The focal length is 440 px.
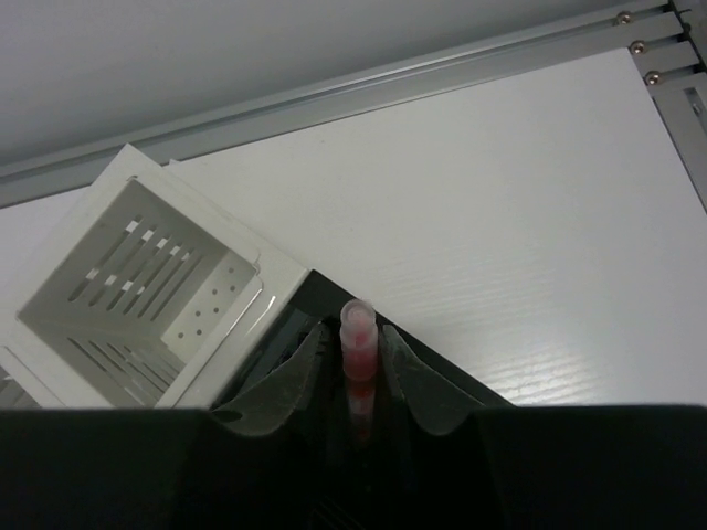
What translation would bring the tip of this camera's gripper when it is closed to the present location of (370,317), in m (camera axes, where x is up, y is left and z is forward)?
(0.010, -0.005, -0.031)

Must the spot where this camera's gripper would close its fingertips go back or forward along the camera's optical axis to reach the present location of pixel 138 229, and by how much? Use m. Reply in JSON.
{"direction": "forward", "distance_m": 0.054}

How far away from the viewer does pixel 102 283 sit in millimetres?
205

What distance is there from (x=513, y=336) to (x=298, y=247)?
0.503 feet

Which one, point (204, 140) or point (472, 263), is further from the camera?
point (204, 140)

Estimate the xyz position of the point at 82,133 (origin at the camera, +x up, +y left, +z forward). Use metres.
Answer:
(0.120, 0.245, 0.381)

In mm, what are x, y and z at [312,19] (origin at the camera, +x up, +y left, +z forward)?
(185, 35, 320)

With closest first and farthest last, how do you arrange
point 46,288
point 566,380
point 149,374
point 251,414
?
1. point 251,414
2. point 46,288
3. point 149,374
4. point 566,380

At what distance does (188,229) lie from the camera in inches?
9.07

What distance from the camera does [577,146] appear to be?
11.73 inches

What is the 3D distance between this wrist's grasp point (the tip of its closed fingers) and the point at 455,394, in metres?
0.066

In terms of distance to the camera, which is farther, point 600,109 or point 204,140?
point 204,140

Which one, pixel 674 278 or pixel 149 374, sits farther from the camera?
pixel 674 278

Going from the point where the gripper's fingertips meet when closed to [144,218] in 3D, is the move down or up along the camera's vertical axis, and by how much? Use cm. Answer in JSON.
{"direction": "up", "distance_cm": 4.7}

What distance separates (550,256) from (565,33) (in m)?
0.196

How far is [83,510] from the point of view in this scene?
3.0 centimetres

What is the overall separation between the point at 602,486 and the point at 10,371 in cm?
20.9

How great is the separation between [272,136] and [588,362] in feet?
0.900

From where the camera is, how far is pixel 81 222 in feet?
0.603

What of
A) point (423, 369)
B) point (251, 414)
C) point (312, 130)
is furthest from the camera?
point (312, 130)

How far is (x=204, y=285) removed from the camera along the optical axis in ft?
0.921

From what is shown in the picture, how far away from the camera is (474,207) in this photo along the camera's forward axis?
0.296 metres

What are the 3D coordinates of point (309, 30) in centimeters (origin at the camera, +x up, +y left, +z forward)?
(18.1, 3.7, 32.7)

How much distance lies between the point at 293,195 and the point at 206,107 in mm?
138

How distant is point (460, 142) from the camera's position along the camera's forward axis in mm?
311

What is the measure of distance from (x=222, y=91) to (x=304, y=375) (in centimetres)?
33.7

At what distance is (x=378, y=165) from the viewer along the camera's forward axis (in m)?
0.315
